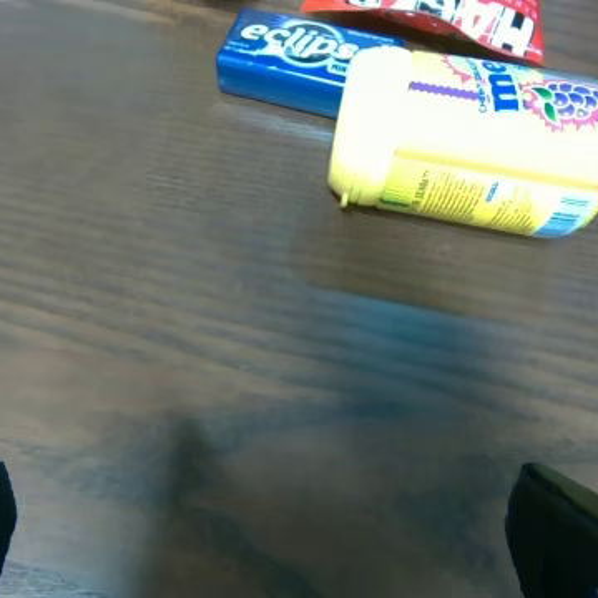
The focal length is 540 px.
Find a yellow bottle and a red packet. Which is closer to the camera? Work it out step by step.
Yellow bottle: pixel (479, 142), depth ≈ 17.4 cm
Red packet: pixel (497, 24), depth ≈ 24.6 cm
Comparison: 17.4 < 24.6
Closer: yellow bottle
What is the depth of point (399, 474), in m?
0.17
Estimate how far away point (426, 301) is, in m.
0.20
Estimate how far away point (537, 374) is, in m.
0.19
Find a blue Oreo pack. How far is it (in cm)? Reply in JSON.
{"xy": [283, 57], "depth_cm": 23.0}
